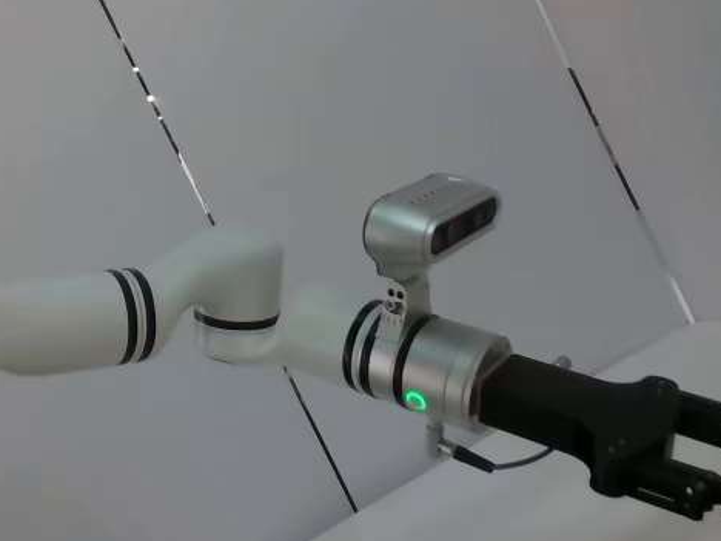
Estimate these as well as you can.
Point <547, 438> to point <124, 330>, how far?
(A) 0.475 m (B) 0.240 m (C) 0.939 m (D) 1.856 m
B
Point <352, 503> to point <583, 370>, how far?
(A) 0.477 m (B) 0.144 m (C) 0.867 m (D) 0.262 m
D
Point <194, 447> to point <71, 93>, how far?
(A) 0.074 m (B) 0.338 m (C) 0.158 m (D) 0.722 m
B
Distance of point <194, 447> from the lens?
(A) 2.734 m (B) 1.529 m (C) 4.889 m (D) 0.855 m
D
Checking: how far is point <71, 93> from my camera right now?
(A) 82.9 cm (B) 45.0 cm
A
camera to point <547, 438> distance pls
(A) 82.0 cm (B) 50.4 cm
B
